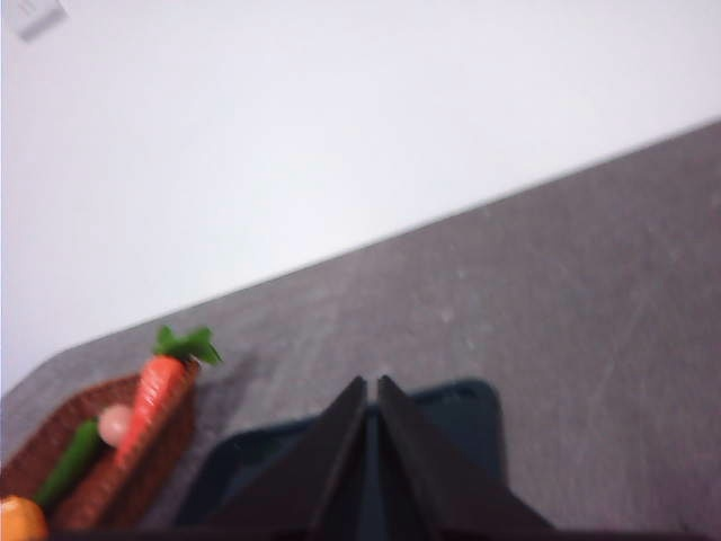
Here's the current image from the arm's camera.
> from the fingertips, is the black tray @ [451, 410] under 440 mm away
Yes.
